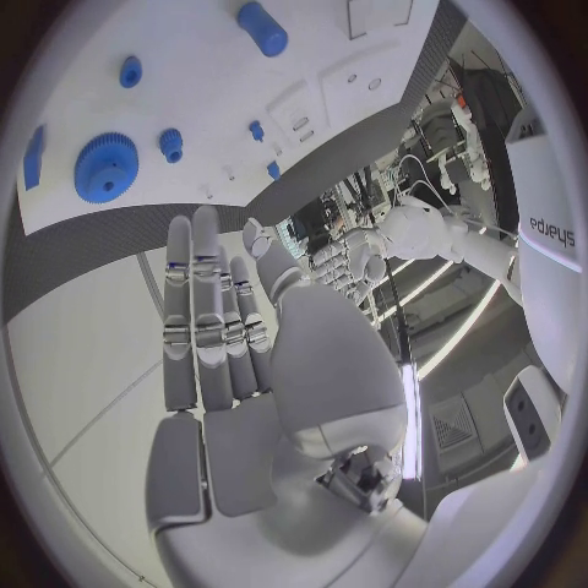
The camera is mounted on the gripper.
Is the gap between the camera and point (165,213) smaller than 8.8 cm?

No.

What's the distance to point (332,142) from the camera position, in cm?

29.4 cm.

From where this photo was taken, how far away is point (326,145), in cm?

29.4 cm.

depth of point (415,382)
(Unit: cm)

51.2 cm.

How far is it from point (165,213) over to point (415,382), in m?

0.863 m.

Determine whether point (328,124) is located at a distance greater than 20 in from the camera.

No.

